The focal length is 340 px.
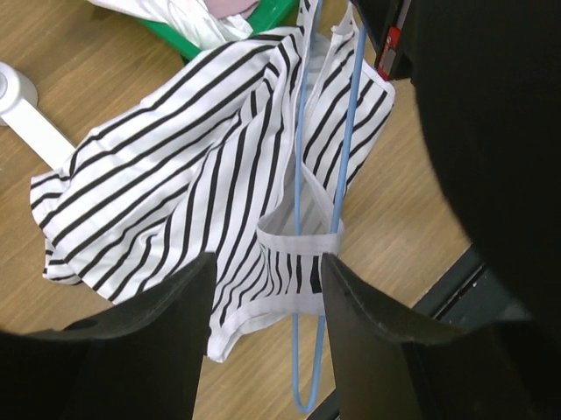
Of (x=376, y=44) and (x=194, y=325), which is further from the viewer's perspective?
(x=376, y=44)

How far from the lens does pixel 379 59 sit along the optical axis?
0.139 metres

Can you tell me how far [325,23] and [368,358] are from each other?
0.403m

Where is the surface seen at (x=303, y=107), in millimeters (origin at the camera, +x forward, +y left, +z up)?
(303, -18, 95)

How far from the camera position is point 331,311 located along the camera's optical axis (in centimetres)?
11.5

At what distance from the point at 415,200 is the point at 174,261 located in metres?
0.263

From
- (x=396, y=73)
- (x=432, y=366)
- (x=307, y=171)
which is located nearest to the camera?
(x=432, y=366)

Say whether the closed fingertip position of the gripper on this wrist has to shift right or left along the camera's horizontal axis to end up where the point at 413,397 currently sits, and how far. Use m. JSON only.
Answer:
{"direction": "right", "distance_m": 0.027}

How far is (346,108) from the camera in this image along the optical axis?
0.321 meters

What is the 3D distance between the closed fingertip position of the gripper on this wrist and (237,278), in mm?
184

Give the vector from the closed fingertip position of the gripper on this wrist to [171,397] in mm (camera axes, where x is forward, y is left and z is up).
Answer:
(-62, 22, -28)

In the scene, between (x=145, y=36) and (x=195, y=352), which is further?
(x=145, y=36)

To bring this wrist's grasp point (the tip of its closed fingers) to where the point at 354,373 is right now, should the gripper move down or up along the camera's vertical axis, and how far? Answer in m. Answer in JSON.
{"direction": "down", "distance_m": 0.019}

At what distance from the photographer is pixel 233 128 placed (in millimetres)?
323

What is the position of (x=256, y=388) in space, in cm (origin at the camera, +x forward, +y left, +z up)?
(34.8, 2.7, -17.9)

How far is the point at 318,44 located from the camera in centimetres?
31.9

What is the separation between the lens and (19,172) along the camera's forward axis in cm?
35.4

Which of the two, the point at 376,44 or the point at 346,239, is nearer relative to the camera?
the point at 376,44

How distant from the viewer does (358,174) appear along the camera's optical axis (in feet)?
1.224

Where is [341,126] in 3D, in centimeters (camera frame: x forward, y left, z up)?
(31.9, -5.5, 8.2)

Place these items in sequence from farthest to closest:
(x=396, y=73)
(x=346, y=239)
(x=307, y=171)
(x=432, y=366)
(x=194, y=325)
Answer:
(x=346, y=239)
(x=307, y=171)
(x=396, y=73)
(x=194, y=325)
(x=432, y=366)

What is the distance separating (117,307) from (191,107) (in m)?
0.260

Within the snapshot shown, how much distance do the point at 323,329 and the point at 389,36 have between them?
0.963 ft

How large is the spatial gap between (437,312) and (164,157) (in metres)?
0.330

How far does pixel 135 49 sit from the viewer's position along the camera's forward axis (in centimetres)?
37.2

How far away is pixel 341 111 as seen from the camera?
0.320 m

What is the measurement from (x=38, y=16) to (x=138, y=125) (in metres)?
0.195
